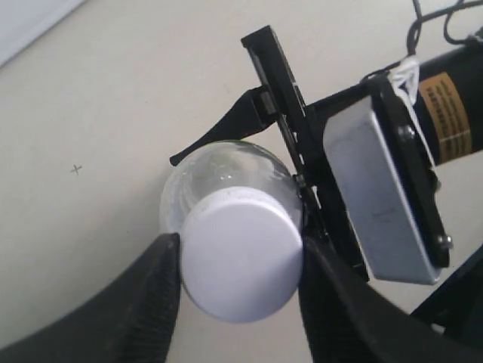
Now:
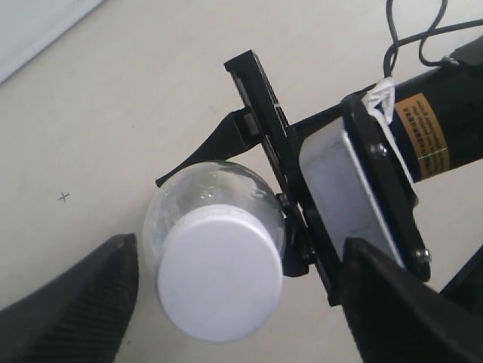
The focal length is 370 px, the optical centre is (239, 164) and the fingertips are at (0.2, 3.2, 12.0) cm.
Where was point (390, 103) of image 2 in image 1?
[414, 82]
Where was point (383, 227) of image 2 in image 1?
[407, 211]
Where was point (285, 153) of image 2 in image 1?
[304, 133]
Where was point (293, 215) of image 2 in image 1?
[307, 196]
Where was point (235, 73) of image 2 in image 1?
[252, 50]
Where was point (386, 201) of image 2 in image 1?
[411, 185]
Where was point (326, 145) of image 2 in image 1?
[352, 126]
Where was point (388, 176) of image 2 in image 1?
[414, 159]
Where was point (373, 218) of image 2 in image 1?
[398, 203]
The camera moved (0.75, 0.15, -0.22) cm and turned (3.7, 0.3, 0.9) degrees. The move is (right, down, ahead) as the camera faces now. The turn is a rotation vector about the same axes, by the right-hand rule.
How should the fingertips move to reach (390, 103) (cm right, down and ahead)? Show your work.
Match in image 1: (414, 82)
Lens distortion: small
With the camera's turn undone = (414, 82) rotated by (-3.7, -0.3, -0.9) degrees = (408, 104)
Shift in x = 408 - 390 = 18 px
Pixels from centre = 408 - 239 = 169 px
Depth = (focal length * move right - pixels from centre * move ahead) / shift = (370 * 0.75 - 169 * (-0.22)) / 18 = (277.5 - (-37.18)) / 18 = 314.68 / 18 = 17.5 cm
Right of the camera = (x - centre x) * depth / focal length = (390 - 239) * 17.5 / 370 = 7.1 cm
Down from the camera = (y - centre y) * depth / focal length = (103 - 164) * 17.5 / 370 = -2.9 cm
Offset = (right, down, depth) - fingertips = (7.1, -2.9, 17.5) - (0.2, 3.2, 12.0) = (6.9, -6.1, 5.5) cm
Between the fingers? no
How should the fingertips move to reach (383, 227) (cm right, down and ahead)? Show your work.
Match in image 1: (407, 211)
Lens distortion: small
With the camera's turn undone = (407, 211) rotated by (-3.7, -0.3, -0.9) degrees = (407, 233)
Shift in x = 407 - 383 = 24 px
Pixels from centre = 407 - 239 = 168 px
Depth = (focal length * move right - pixels from centre * move ahead) / shift = (370 * 0.75 - 168 * (-0.22)) / 24 = (277.5 - (-36.96)) / 24 = 314.46 / 24 = 13.1 cm
Right of the camera = (x - centre x) * depth / focal length = (383 - 239) * 13.1 / 370 = 5.1 cm
Down from the camera = (y - centre y) * depth / focal length = (227 - 164) * 13.1 / 370 = 2.2 cm
Offset = (right, down, depth) - fingertips = (5.1, 2.2, 13.1) - (0.2, 3.2, 12.0) = (4.9, -1.0, 1.1) cm
Between the fingers? maybe
